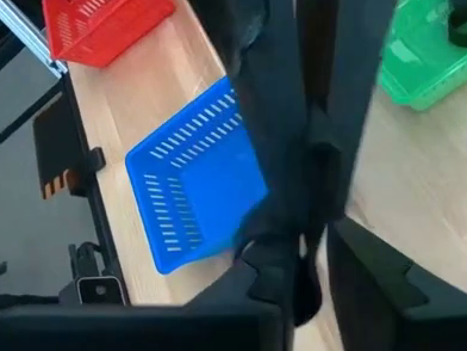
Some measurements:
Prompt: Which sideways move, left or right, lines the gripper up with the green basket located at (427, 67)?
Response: right

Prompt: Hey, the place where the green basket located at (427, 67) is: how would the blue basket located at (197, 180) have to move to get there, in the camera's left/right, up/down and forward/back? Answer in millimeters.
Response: 189 right, then 90 up, then 65 back

